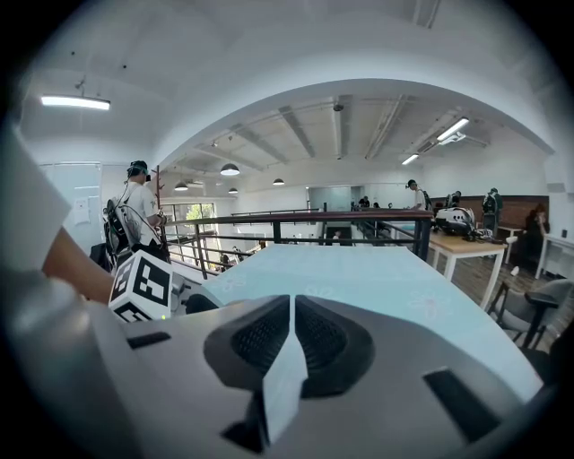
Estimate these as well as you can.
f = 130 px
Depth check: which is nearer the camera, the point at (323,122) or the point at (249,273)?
point at (249,273)
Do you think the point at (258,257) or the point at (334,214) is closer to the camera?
point at (258,257)
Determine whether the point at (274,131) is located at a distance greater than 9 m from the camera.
No
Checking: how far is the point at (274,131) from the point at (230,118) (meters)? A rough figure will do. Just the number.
3.4
